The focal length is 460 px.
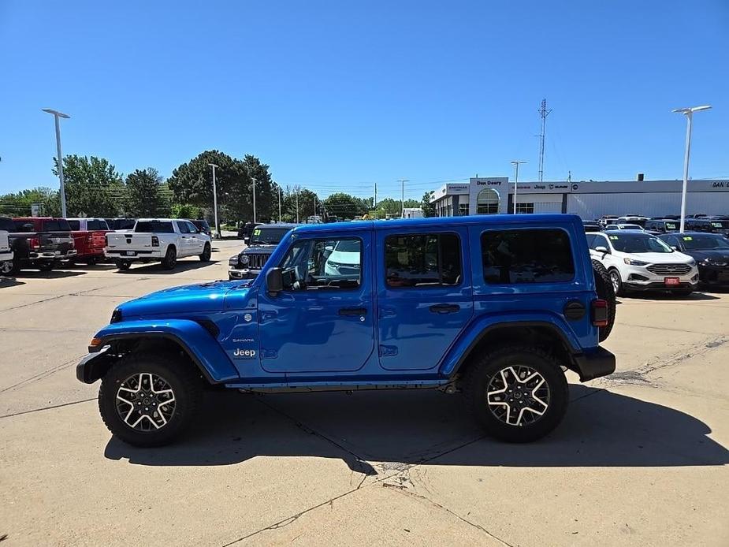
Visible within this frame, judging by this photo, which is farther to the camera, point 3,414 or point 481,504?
point 3,414

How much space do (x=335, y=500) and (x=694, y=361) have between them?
547 cm

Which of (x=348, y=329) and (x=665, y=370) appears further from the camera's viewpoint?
(x=665, y=370)

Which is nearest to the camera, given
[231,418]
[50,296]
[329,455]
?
[329,455]

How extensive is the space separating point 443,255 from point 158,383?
2589 mm

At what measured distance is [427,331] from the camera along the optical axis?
3773 millimetres

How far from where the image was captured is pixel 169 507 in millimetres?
3039

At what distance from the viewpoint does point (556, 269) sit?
386 cm

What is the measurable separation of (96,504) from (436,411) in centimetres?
290

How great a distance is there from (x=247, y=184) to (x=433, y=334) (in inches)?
2424

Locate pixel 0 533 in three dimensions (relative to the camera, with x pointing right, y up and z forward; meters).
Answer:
(-2.20, -1.57, 2.81)

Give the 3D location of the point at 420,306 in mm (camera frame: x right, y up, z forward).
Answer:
(454, -272, 3766)

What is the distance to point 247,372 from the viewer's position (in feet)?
12.6

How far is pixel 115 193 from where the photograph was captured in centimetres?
6906

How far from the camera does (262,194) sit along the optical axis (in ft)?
212

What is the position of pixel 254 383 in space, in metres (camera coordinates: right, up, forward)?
(-0.92, -0.92, 3.87)

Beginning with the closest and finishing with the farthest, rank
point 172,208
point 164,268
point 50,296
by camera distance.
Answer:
point 50,296 → point 164,268 → point 172,208

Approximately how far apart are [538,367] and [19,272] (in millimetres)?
19885

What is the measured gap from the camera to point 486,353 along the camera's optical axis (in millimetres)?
3816

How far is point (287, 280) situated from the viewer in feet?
12.4

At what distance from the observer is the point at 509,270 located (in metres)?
3.84

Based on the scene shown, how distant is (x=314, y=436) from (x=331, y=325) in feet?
3.44

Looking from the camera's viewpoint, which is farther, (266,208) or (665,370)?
(266,208)
